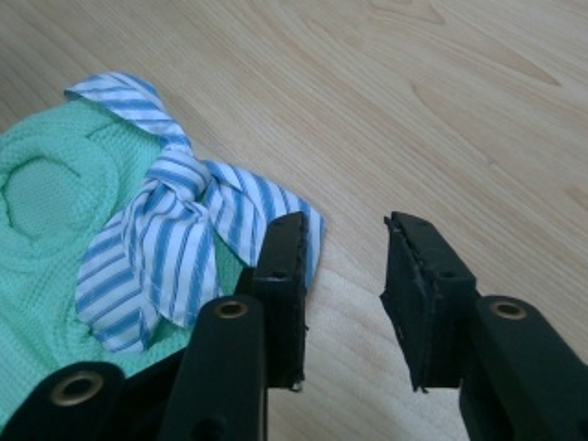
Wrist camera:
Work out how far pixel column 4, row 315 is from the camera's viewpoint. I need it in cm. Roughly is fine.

The camera is 17 cm from pixel column 4, row 315.

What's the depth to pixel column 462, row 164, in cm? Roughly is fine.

Depth: 18 cm.

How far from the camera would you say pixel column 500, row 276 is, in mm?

It's roughly 159 mm from the lens.

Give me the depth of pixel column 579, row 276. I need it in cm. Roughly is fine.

It's about 16 cm away.

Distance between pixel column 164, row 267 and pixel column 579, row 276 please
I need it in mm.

The distance is about 164 mm.

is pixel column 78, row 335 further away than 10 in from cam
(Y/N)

N

